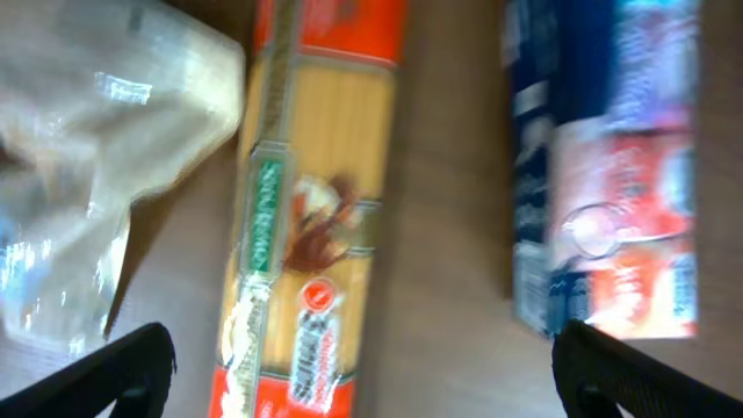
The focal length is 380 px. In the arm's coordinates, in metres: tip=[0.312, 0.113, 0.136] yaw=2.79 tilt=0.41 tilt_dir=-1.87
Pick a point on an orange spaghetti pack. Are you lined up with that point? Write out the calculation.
Orange spaghetti pack: at (329, 41)
Spot straight below the gripper: (375, 256)
Error right in the image ≈ -0.026 m
Error up in the image ≈ 0.120 m
Image right, in the arm's axes = (cos(yaw), sin(yaw)) = (cos(2.79), sin(2.79)) = (-0.939, 0.344)
Image up, in the arm's axes = (-sin(yaw), cos(yaw)) = (-0.344, -0.939)
Move = error right · image right + error up · image up = -0.026 · (-0.939, 0.344) + 0.120 · (-0.344, -0.939) = (-0.017, -0.122) m
Target = tip + move = (0.312, 0.113) + (-0.017, -0.122) = (0.295, -0.009) m
Length of the move = √((-0.017)² + (-0.122)²) = 0.123 m
Lined up (within 0.02 m)? 0.123 ≥ 0.02, so no
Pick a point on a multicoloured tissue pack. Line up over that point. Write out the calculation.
Multicoloured tissue pack: at (601, 53)
Spot straight below the gripper: (375, 256)
Error right in the image ≈ 0.105 m
Error up in the image ≈ 0.103 m
Image right, in the arm's axes = (cos(yaw), sin(yaw)) = (cos(2.79), sin(2.79)) = (-0.939, 0.344)
Image up, in the arm's axes = (-sin(yaw), cos(yaw)) = (-0.344, -0.939)
Move = error right · image right + error up · image up = 0.105 · (-0.939, 0.344) + 0.103 · (-0.344, -0.939) = (-0.134, -0.061) m
Target = tip + move = (0.312, 0.113) + (-0.134, -0.061) = (0.178, 0.052) m
Length of the move = √((-0.134)² + (-0.061)²) = 0.147 m
Lined up before the move (within 0.02 m)? 0.147 ≥ 0.02, so no
